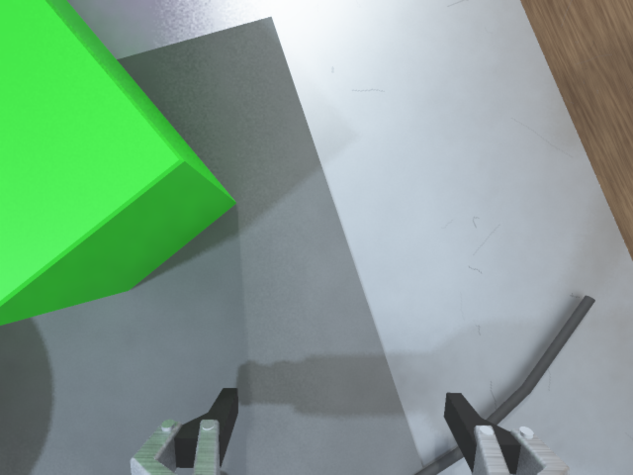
**Question:** what sideways move puts the gripper in line with the box seen at (85, 168)?
**Answer:** left by 69 mm

**Question:** find the forward offset of the spot at pixel (283, 14) from the fingertips along the tool axis
**Answer:** 62 mm

**Question:** Please estimate the fingertips' distance from the spot at pixel (396, 97).
**Answer:** 154 mm

**Question:** How far away from the fingertips is the spot at pixel (349, 318)?
**Answer:** 40 mm

**Question:** What planar nudge makes the fingers point straight at the spot at pixel (283, 14)?
**Answer:** left by 29 mm, up by 181 mm

